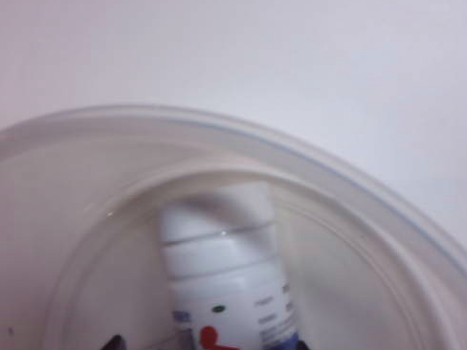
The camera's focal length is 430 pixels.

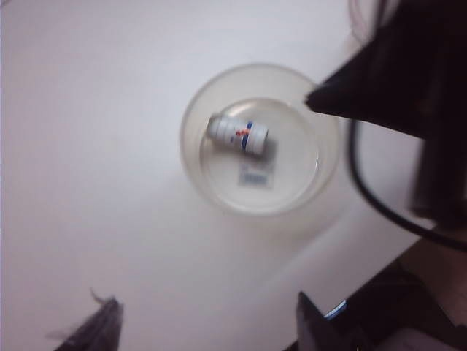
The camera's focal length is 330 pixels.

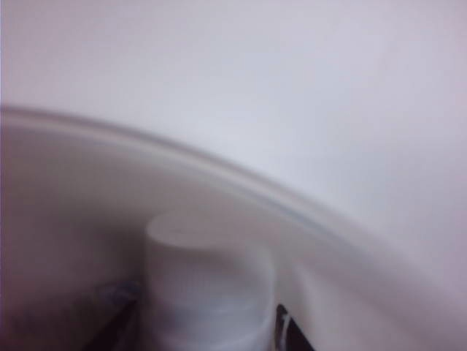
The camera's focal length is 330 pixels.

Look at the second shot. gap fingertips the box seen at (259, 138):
10.5 in
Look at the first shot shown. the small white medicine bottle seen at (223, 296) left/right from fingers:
right 0.1 in
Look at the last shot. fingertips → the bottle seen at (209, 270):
0.4 in
